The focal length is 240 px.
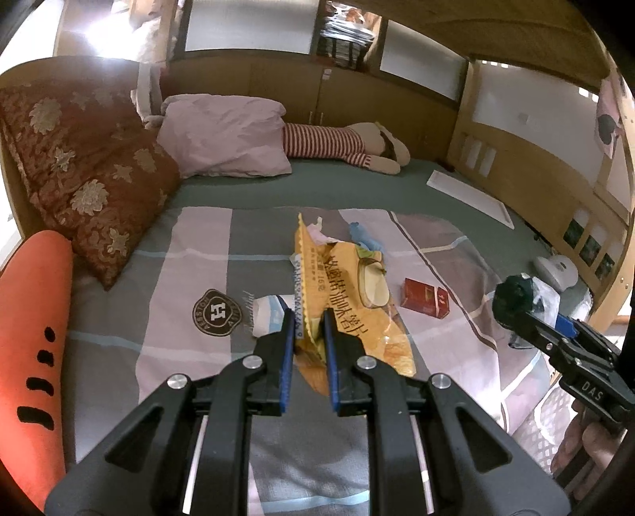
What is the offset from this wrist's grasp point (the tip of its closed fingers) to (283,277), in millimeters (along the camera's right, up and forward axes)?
(-42, -2, 288)

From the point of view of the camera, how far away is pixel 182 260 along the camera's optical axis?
40.8cm

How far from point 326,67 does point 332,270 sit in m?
1.381

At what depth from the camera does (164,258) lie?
1.321 ft

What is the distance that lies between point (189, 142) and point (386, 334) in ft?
2.642

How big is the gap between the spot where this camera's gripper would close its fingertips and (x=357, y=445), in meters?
0.207

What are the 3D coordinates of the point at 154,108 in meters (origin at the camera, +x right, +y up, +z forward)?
(-0.673, 0.647, 0.765)

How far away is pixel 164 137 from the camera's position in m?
0.632

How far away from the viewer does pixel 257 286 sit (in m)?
0.393

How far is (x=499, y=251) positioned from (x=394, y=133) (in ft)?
3.484

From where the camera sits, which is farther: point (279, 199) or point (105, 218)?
point (279, 199)

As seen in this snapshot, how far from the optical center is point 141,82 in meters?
0.617

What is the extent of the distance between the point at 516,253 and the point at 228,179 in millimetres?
1052

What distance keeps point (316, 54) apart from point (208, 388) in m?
1.535

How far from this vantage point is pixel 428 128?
4.496ft

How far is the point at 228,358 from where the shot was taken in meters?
0.284

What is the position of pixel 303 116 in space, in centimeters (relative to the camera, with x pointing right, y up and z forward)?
(-2.2, 77.5, 119.9)

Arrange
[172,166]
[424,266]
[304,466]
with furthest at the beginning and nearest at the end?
[172,166]
[424,266]
[304,466]

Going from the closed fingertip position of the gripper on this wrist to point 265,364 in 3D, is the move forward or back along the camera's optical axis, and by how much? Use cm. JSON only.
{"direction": "back", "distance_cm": 5.6}

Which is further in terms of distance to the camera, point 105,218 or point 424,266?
point 424,266

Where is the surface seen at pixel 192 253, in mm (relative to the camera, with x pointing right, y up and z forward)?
(-218, 5, 426)

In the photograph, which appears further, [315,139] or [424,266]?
[315,139]

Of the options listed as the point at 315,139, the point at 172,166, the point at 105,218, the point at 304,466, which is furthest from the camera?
the point at 315,139

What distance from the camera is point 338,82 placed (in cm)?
110.7

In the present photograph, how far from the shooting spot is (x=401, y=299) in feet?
1.346

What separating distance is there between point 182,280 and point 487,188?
1.693 meters

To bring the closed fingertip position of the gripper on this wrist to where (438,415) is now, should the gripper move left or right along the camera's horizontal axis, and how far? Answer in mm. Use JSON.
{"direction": "right", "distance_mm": 35}
